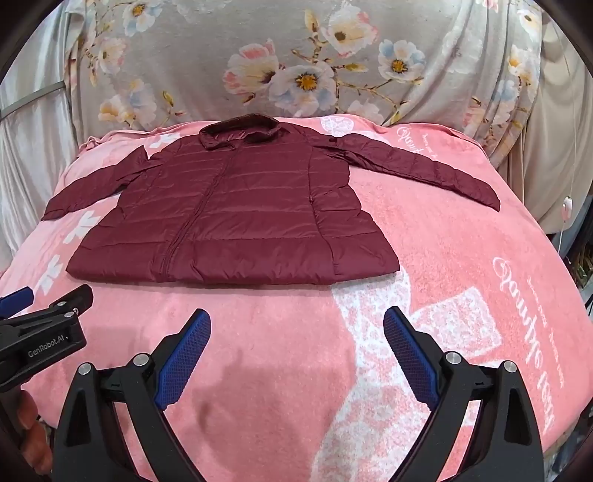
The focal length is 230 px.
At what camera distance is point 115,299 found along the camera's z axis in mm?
232

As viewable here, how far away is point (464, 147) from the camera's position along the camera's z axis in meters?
0.57

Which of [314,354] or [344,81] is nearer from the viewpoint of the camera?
[314,354]

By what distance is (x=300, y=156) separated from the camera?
47.7 centimetres

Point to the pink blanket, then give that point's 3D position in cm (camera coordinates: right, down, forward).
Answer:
[445, 260], at (20.7, 1.5, 27.7)

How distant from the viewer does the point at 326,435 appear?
143mm

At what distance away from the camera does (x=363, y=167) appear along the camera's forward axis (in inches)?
18.56

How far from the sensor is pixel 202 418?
14.9 centimetres

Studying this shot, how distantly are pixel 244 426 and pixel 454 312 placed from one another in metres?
0.25

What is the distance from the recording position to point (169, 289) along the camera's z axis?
249 mm

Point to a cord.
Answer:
(565, 208)

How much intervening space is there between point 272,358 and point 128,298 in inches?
8.03

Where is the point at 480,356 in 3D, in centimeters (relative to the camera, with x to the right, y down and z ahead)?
(20.4, 12.0, 17.5)

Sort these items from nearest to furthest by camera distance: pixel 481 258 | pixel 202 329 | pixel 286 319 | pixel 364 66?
pixel 202 329 < pixel 286 319 < pixel 481 258 < pixel 364 66

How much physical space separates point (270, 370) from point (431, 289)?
20.7cm

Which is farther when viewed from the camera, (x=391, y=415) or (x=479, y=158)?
(x=479, y=158)

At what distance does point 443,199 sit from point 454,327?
11.47 inches

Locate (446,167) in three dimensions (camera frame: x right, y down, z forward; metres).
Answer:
(0.388, -0.216, 0.487)

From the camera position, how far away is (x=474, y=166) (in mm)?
523
